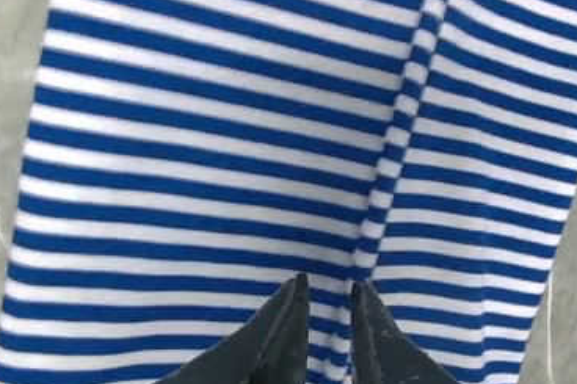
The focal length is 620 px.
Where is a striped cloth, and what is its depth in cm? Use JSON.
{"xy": [330, 61], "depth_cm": 18.2}
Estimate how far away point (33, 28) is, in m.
0.162
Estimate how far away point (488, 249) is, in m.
0.217
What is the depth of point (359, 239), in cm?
19.7
